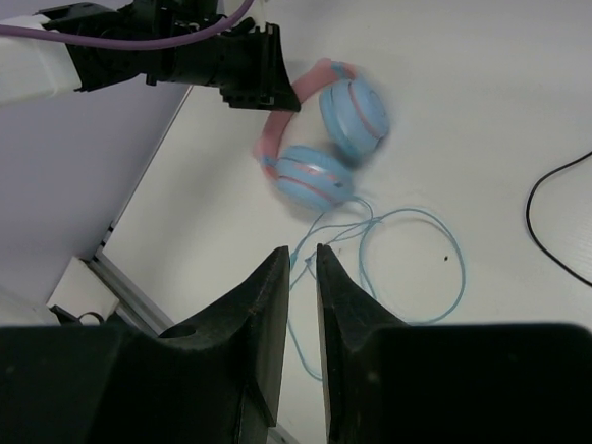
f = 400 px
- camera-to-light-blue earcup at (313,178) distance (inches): 17.0
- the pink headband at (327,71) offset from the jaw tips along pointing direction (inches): 15.6
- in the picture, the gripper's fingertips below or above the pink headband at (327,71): below
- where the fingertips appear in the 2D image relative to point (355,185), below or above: below
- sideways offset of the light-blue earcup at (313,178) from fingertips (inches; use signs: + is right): 0.1
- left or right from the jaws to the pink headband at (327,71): right
